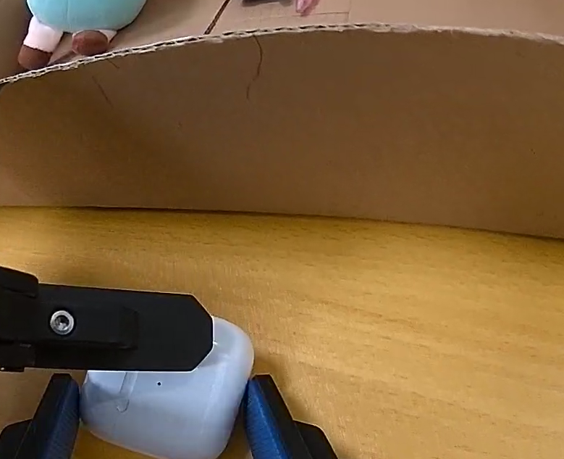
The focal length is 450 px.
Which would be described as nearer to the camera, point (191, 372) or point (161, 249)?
point (191, 372)

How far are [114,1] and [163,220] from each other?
6.87 inches

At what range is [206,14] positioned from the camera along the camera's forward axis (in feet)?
0.913

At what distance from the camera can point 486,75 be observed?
80 millimetres

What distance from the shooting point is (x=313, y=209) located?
147 mm

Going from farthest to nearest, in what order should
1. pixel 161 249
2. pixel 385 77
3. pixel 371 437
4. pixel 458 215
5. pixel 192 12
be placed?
pixel 192 12 → pixel 161 249 → pixel 458 215 → pixel 371 437 → pixel 385 77

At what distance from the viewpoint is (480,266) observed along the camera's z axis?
13.3cm

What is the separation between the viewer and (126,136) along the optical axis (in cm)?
12.1

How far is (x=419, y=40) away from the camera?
7.6cm

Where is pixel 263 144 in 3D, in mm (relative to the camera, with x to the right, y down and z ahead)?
(-4, -22, 116)

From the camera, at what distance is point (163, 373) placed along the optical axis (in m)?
0.101

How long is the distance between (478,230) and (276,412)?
0.091m

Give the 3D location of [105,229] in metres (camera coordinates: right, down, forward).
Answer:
(-0.072, 0.000, 0.172)

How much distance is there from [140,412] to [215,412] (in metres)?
0.018

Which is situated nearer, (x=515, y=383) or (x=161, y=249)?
(x=515, y=383)

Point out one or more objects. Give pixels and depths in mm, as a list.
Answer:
- cardboard box [310,132]: 108 mm
- yellow desk [455,349]: 119 mm
- white earbud case [172,415]: 95 mm

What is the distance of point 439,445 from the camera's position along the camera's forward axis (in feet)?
0.337

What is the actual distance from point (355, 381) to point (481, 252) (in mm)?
59
